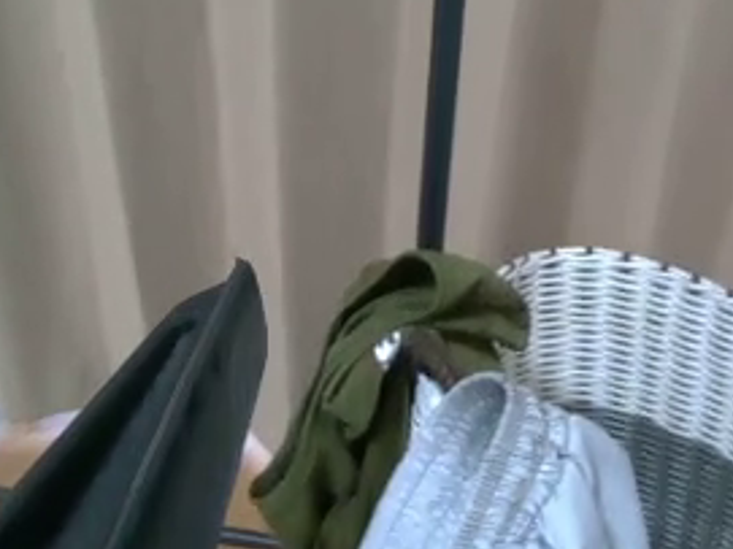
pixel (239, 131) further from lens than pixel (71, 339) Nope
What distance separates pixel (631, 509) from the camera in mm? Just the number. 431
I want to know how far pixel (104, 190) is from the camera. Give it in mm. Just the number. 1054
